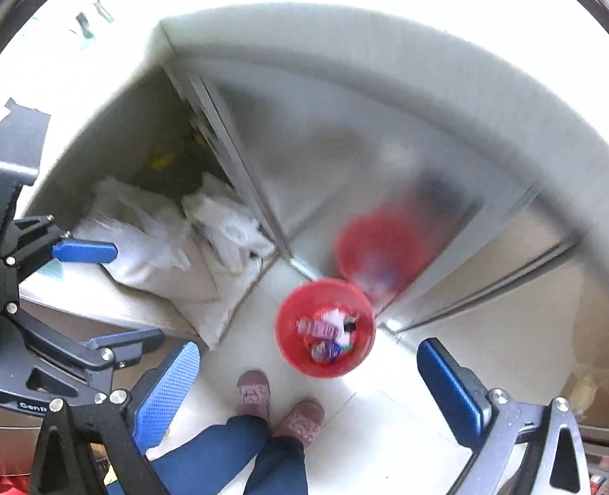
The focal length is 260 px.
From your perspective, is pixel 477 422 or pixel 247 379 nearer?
pixel 477 422

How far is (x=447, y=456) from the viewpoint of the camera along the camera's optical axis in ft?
1.790

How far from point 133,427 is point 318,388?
2.447 feet

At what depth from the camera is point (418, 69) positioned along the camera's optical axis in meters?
0.070

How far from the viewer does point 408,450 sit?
58.5cm

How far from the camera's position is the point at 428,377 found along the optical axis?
8.5 centimetres

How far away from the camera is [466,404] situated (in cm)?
5.6

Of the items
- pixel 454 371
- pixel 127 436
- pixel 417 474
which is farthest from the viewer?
pixel 417 474

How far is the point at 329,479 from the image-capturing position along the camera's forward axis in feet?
1.891

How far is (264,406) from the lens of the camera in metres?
0.612

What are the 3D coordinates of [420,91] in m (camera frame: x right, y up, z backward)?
(0.043, 0.061, -0.078)

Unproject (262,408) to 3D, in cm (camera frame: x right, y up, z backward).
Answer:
(-11.9, -44.4, -60.5)

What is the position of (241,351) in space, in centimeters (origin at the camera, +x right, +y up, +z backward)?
(-20.0, -32.4, -74.3)

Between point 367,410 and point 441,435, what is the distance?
0.953 feet

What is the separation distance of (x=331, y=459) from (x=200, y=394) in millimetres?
482

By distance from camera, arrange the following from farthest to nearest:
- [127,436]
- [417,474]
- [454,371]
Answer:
[417,474], [454,371], [127,436]

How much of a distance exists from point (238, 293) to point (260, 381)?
0.864 feet

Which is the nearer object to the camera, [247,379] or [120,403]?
[120,403]

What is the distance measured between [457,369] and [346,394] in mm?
723

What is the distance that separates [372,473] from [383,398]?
284mm

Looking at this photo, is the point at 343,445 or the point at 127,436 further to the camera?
the point at 343,445

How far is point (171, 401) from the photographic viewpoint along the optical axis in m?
0.072

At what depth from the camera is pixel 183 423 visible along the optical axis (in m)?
0.658
